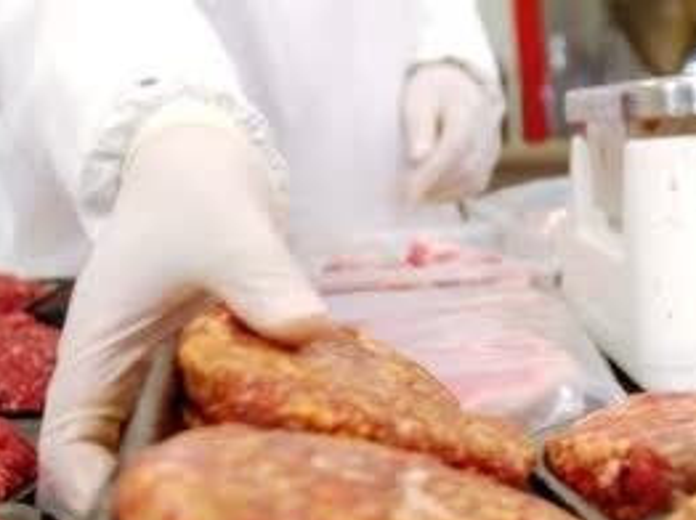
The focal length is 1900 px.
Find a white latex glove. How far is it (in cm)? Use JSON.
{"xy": [155, 290], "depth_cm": 68.3}
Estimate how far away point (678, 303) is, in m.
0.76
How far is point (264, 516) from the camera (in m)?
0.51
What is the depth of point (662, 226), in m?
0.76
